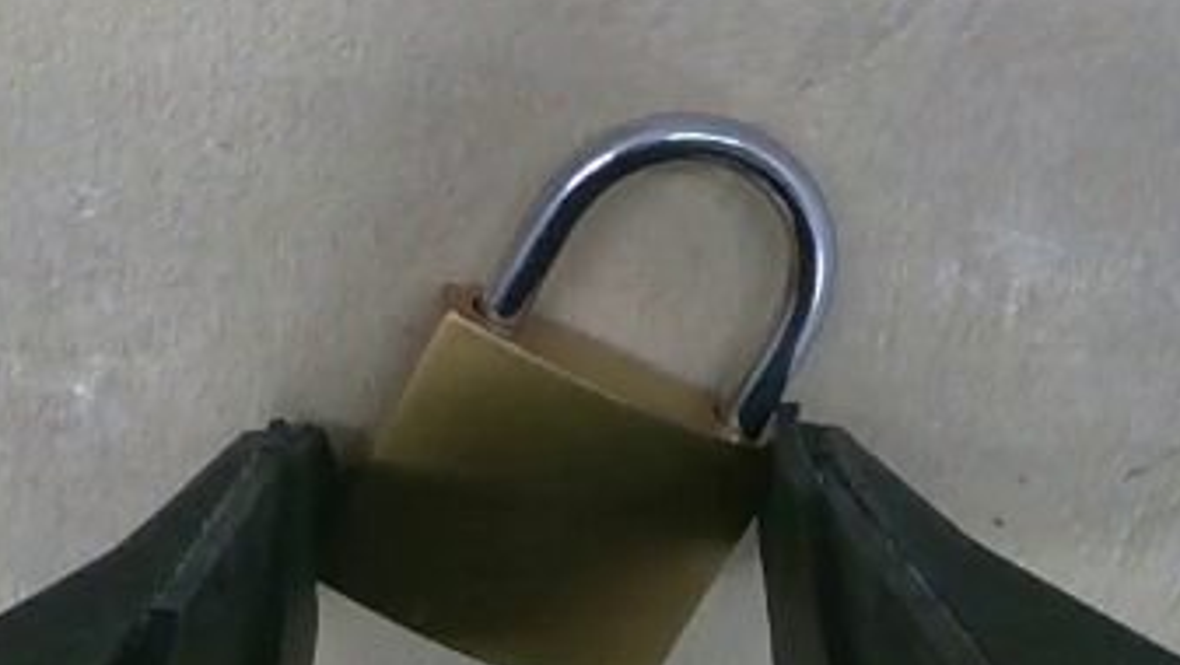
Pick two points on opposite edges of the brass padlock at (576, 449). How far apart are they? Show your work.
Real span ≈ 5.8 cm
Endpoints: (472, 652), (744, 127)
Span in pixels = √((744 - 472)² + (652 - 127)²) = 591 px
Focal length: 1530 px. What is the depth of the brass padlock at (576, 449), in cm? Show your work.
Depth = focal length · real span / span in pixels = 1530 · 5.8 / 591 = 15.0 cm
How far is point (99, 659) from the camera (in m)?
0.083
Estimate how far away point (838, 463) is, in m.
0.124
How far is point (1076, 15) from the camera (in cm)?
14.6
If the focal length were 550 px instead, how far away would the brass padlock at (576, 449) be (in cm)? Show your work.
Depth = focal length · real span / span in pixels = 550 · 5.8 / 591 = 5.4 cm
